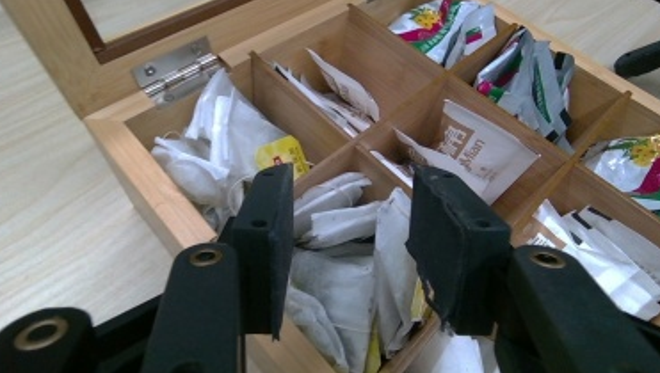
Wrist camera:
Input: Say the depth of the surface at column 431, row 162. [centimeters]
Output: 17.9 centimetres
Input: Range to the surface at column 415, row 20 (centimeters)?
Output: 24.3 centimetres
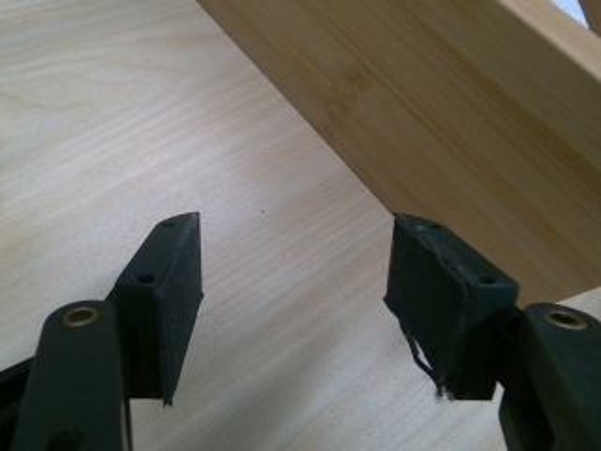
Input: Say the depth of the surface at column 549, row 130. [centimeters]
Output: 10.0 centimetres
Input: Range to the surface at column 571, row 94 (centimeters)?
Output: 9.3 centimetres
